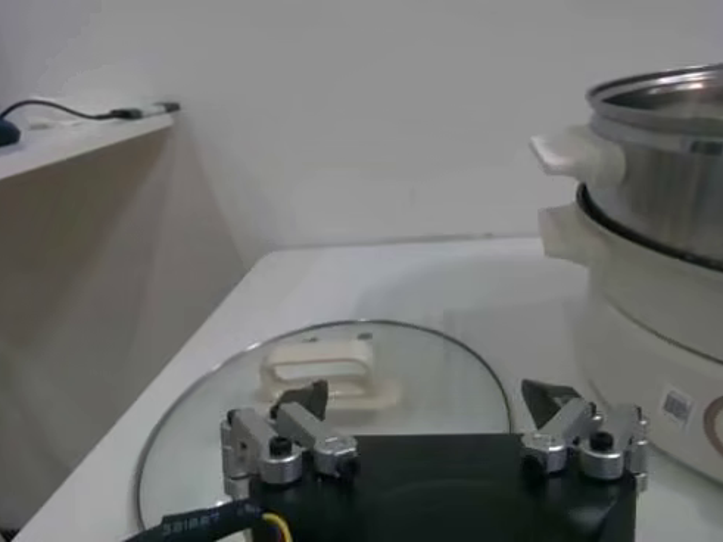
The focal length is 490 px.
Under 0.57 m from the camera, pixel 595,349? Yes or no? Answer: Yes
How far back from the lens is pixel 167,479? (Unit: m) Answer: The camera is 0.351 m from pixel 167,479.
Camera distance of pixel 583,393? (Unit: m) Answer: Looks like 0.369 m.
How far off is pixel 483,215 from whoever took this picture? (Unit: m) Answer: That's 0.664 m.
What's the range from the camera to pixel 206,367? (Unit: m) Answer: It's about 0.480 m away.
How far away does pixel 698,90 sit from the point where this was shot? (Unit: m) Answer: Approximately 0.372 m.
